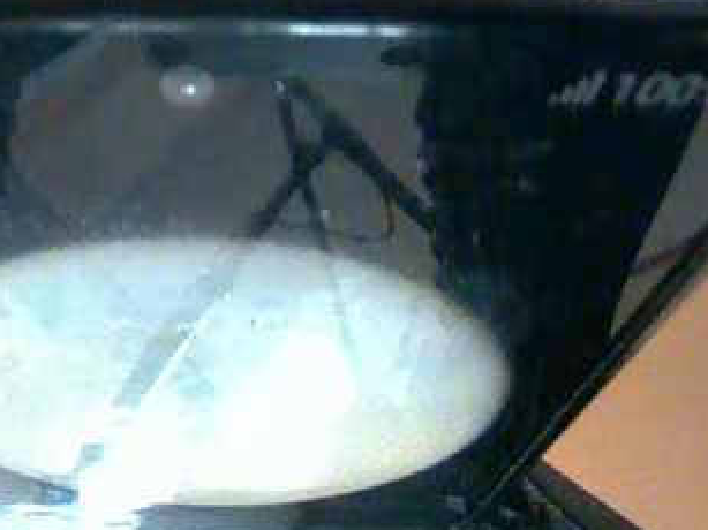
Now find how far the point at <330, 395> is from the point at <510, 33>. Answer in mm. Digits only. 44
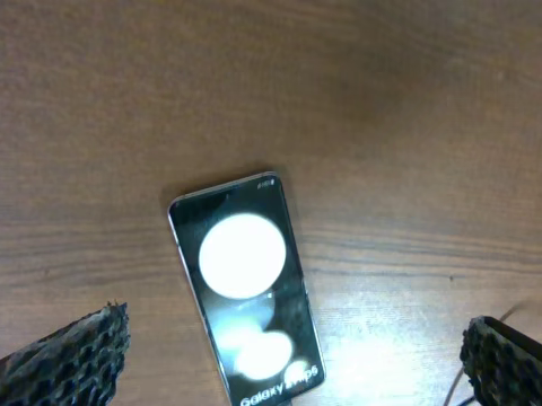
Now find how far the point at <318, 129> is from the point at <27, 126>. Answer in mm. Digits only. 166
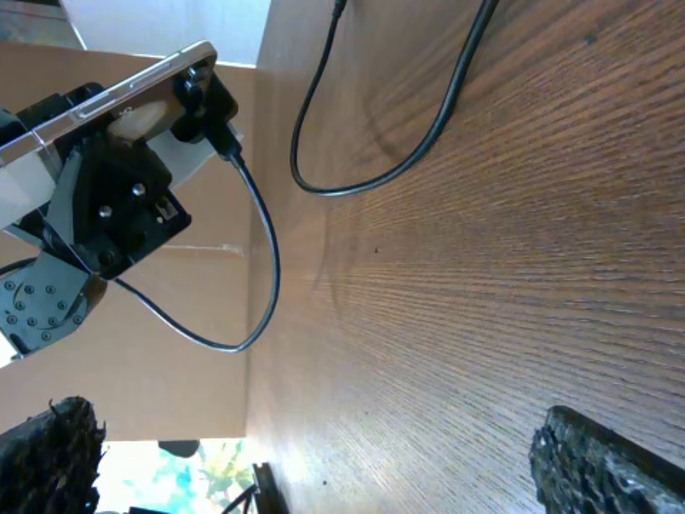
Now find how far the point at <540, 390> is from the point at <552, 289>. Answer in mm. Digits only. 29
